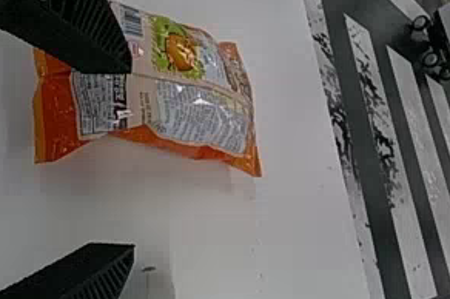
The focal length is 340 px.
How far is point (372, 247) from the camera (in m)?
1.96
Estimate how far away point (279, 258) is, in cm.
40.5
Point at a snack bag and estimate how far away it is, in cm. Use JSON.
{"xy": [176, 107], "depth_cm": 28.4}
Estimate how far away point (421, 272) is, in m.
2.28
